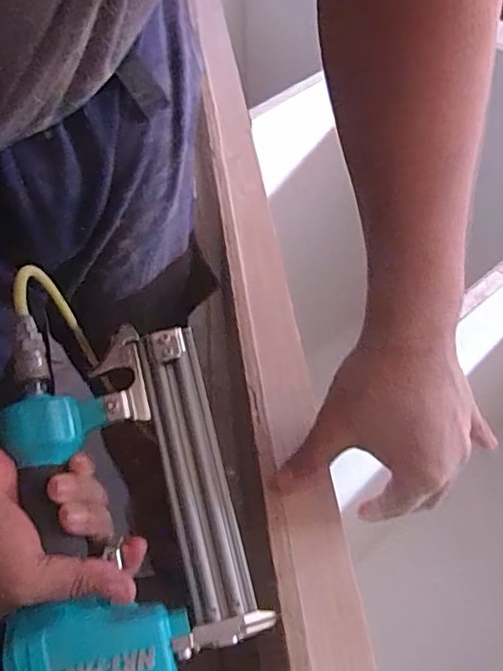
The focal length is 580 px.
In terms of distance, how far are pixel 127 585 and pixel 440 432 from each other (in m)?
0.204

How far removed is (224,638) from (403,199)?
0.270m

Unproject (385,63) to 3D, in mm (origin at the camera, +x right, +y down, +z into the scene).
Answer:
(66, -136, 316)

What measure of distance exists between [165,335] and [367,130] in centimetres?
17.4

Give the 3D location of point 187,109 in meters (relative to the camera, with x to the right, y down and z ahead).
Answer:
(-0.057, -0.193, 0.516)

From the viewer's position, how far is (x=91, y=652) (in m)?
0.306

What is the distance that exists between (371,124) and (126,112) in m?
0.214

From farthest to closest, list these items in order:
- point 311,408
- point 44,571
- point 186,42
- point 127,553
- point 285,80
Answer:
point 285,80 > point 186,42 > point 311,408 > point 127,553 > point 44,571

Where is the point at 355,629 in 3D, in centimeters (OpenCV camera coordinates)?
(6.2, 17.5, 34.1)

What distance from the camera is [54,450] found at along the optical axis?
35.6cm

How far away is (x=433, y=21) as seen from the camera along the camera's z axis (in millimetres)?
300

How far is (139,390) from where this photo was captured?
1.281 ft

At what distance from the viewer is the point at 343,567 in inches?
14.36

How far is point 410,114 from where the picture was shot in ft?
1.043

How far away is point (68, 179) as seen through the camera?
18.12 inches

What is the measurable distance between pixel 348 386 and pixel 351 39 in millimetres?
188

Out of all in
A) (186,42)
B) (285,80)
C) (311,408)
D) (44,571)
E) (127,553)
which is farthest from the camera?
(285,80)

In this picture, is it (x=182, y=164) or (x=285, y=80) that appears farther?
(x=285, y=80)

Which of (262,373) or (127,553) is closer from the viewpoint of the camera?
(127,553)

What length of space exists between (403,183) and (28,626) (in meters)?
0.321

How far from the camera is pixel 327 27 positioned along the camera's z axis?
0.342 meters

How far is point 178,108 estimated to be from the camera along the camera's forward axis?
51.1 centimetres

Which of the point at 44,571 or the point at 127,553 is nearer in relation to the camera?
the point at 44,571
